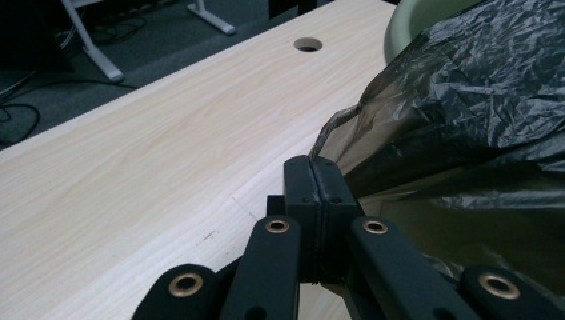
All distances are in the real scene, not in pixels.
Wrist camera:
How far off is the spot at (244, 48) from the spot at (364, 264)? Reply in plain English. The spot at (244, 48) lies at a distance from the spot at (364, 264) of about 480 mm.
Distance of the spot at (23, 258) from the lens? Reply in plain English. Relative to the camera, the spot at (23, 258) sits at a depth of 261 mm.
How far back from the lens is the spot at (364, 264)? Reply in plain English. The photo places the spot at (364, 264) at a depth of 62 mm.
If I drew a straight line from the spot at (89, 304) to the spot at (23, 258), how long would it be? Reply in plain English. The spot at (23, 258) lies at a distance from the spot at (89, 304) of about 85 mm.
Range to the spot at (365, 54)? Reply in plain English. The spot at (365, 54) lies at roughly 478 mm from the camera.
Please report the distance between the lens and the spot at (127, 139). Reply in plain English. From the viewpoint of this photo, the spot at (127, 139) is 353 mm away.
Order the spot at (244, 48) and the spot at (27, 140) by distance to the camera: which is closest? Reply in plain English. Depth-wise, of the spot at (244, 48) and the spot at (27, 140), the nearer is the spot at (27, 140).
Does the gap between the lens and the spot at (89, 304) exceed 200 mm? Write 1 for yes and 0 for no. 1
